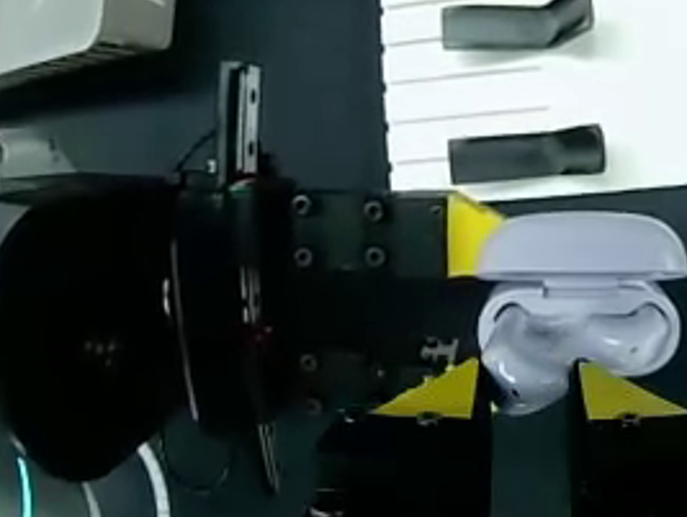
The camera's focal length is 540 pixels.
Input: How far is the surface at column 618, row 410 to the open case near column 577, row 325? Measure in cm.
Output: approx 3.7 centimetres
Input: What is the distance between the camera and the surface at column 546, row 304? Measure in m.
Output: Approximately 0.120 metres.
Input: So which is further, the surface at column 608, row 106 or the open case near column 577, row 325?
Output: The surface at column 608, row 106 is the more distant one.
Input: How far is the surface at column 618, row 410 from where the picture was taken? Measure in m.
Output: 0.084 metres, roughly.
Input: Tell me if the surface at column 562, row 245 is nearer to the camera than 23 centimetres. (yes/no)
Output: yes
